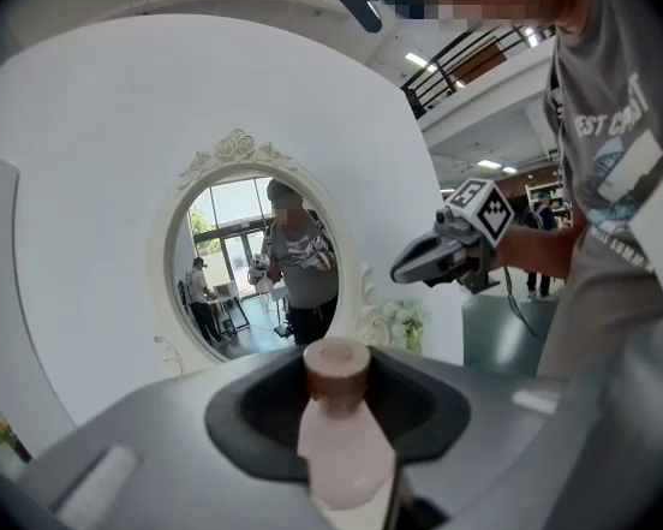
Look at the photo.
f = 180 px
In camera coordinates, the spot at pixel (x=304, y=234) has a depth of 51.8 cm.
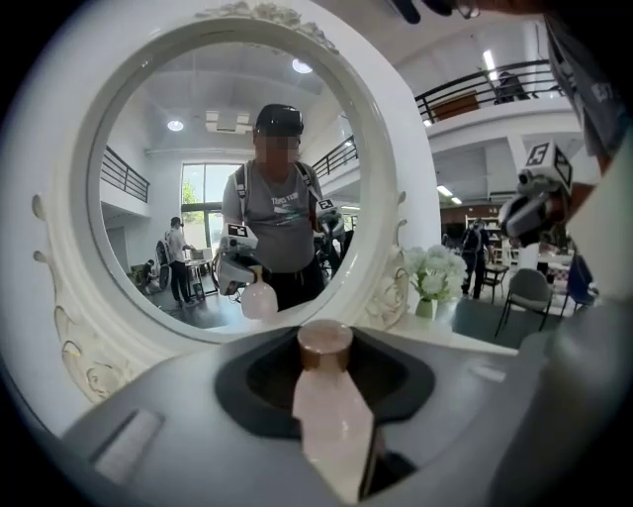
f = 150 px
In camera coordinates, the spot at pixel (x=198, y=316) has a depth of 205.7 cm.
